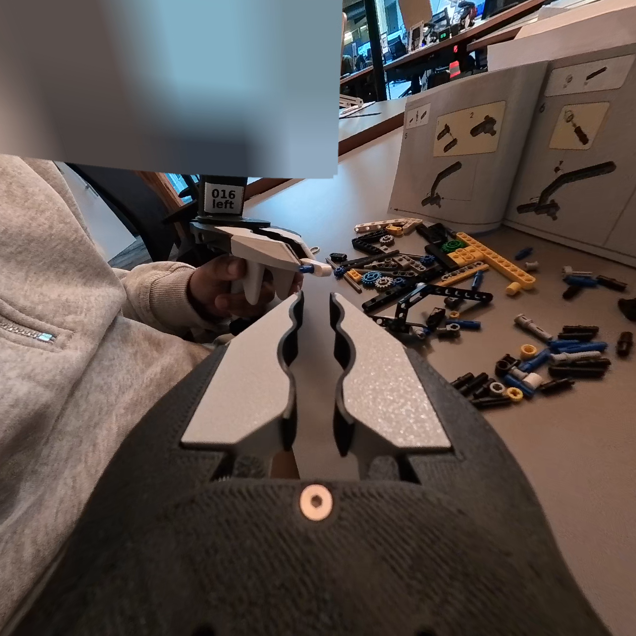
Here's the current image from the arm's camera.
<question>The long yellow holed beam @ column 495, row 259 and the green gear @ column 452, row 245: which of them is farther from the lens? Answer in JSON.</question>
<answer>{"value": "green gear"}</answer>
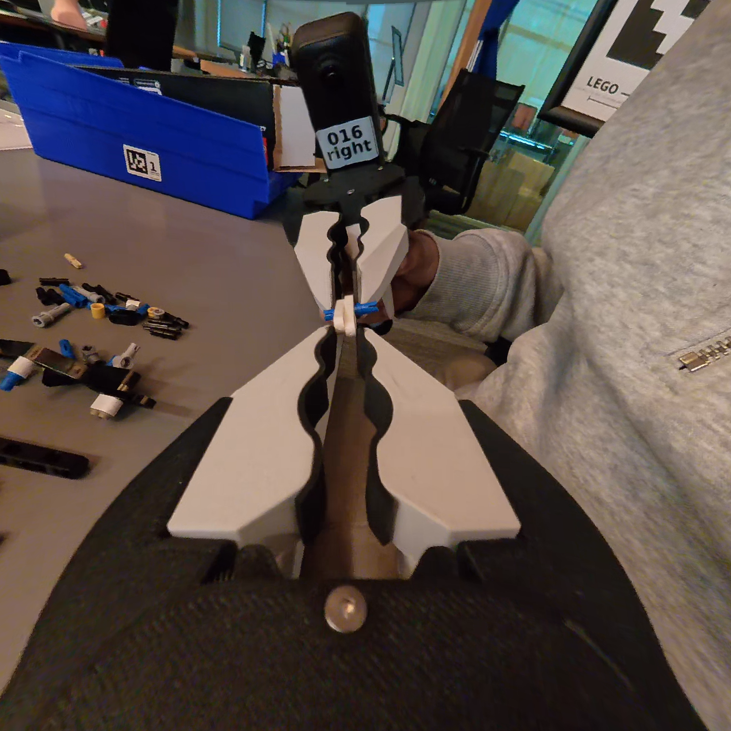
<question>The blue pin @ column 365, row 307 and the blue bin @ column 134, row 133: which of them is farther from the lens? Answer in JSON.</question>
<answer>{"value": "blue bin"}</answer>
